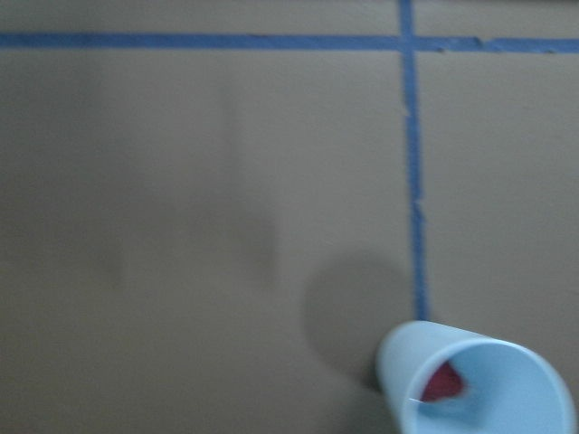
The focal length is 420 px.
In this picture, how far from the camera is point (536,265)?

279 mm

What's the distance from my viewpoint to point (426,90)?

275 mm

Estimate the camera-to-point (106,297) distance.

262 mm

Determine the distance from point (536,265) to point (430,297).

76 mm

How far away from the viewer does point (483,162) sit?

277 mm

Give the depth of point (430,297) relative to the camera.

274 mm

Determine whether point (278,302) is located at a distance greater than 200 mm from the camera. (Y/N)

Y

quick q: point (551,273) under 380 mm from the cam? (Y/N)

Y

